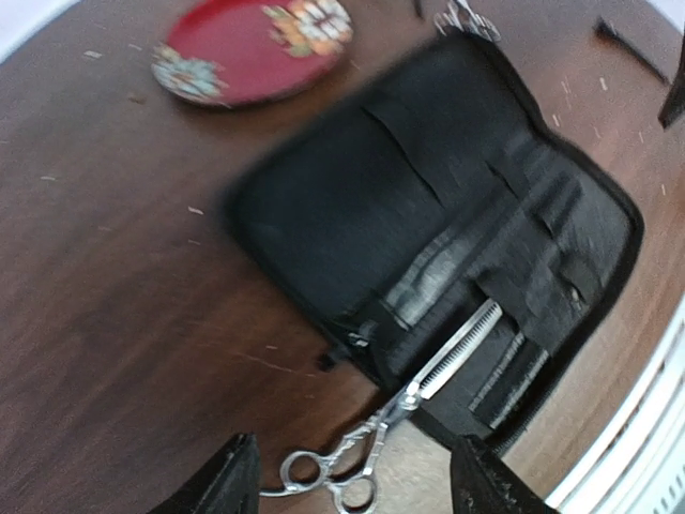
The remaining forward travel before the fingers are even with the black case at (431, 198) is 14.0 cm.
The distance from the camera to the scissors at (455, 352) is 18.8 cm.
Relative to where the jaws point in the wrist view, the black case at (431, 198) is 3.9 cm up.
To bring the tool in line with the black case at (431, 198), nudge it right.
Compared with the jaws, the scissors at (455, 352) is off to the right.
